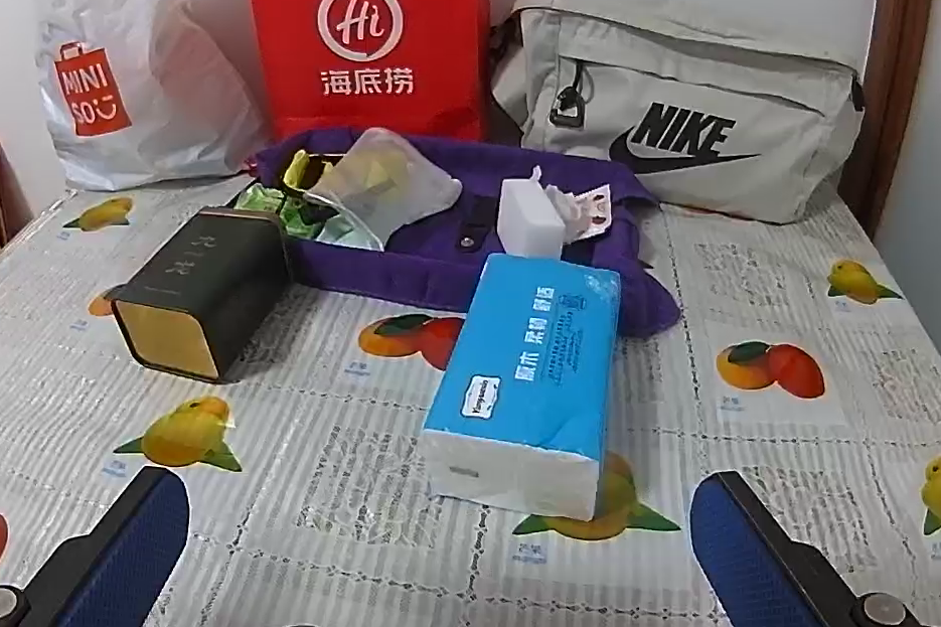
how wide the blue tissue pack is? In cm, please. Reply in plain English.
Approximately 8.5 cm.
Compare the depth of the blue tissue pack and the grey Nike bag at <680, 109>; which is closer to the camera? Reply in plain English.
Should be the blue tissue pack.
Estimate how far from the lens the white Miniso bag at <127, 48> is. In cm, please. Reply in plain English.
Close to 50.7 cm.
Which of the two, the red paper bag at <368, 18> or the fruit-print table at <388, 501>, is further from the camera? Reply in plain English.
The red paper bag is further.
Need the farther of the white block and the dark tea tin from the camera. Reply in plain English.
The white block.
